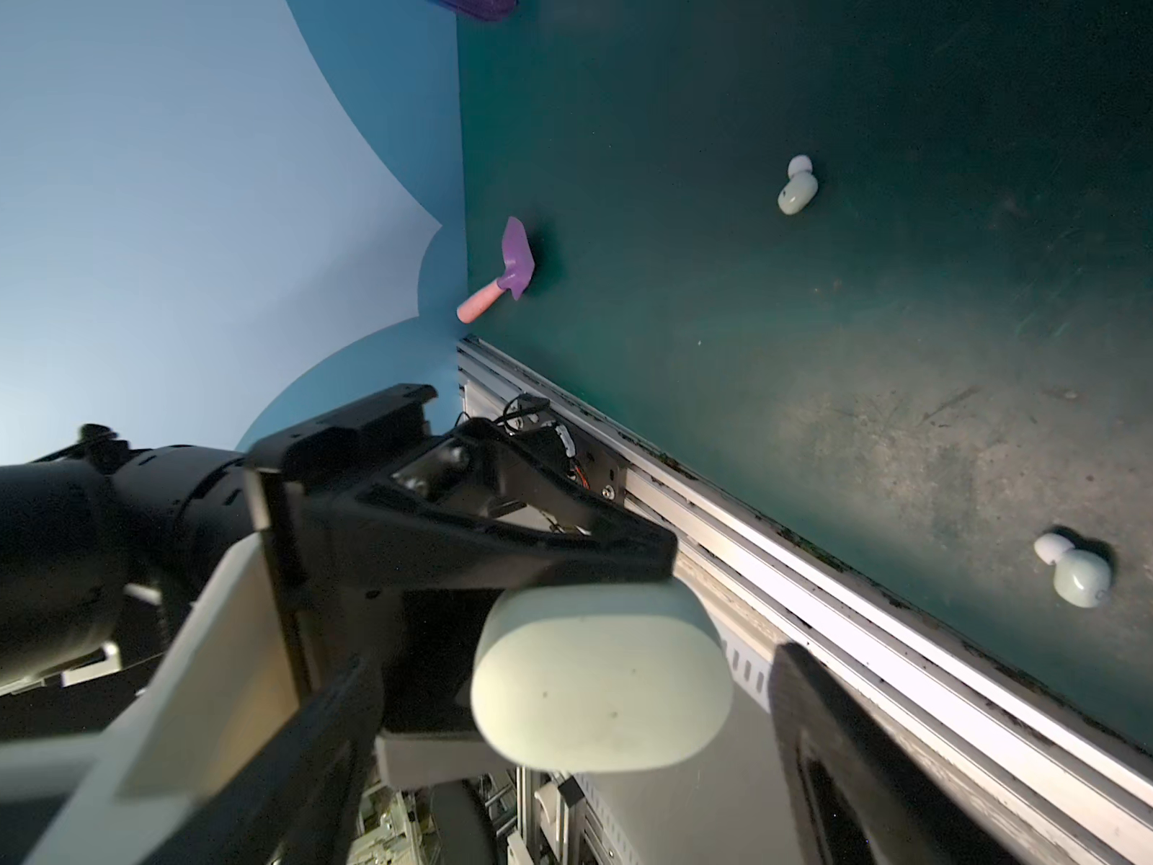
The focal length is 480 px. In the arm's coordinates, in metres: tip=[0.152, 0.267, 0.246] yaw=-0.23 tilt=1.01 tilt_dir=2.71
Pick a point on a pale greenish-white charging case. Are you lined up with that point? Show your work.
Pale greenish-white charging case: at (599, 673)
Going straight down, the gripper lands at: (637, 653)
Offset right in the image ~ -0.005 m
Offset up in the image ~ -0.005 m
Image right, in the arm's axes = (cos(yaw), sin(yaw)) = (cos(-0.23), sin(-0.23)) = (0.974, -0.228)
Image up, in the arm's axes = (-sin(yaw), cos(yaw)) = (0.228, 0.974)
Move = offset right * image right + offset up * image up = -0.005 * (0.974, -0.228) + (-0.005) * (0.228, 0.974) = (-0.006, -0.004) m
Target = tip + move = (0.152, 0.267) + (-0.006, -0.004) = (0.146, 0.263) m
Length of the move = sqrt((-0.006)**2 + (-0.004)**2) = 0.007 m
Lined up (within 0.02 m)? 0.007 < 0.02, so yes
